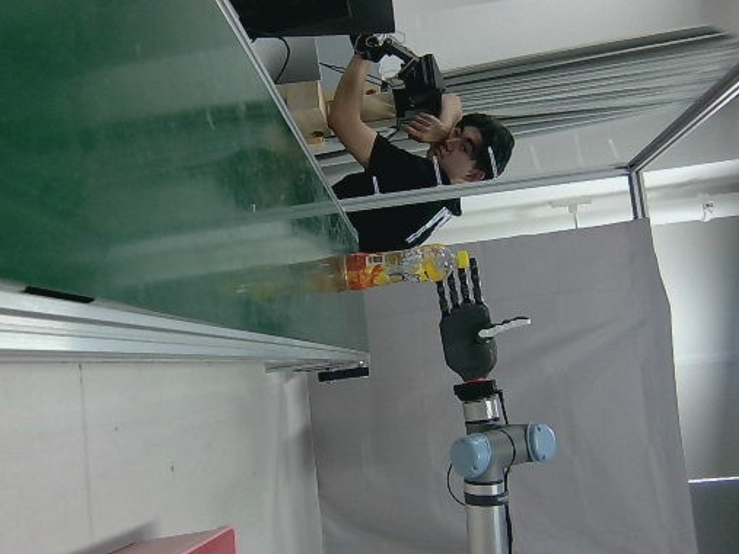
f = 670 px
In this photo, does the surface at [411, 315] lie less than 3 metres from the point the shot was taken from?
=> yes
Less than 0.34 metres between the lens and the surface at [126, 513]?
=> no
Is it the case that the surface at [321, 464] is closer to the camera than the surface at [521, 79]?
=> yes
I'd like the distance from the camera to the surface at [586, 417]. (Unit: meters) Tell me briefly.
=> 1.70 metres.
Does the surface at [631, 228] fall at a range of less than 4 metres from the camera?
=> yes
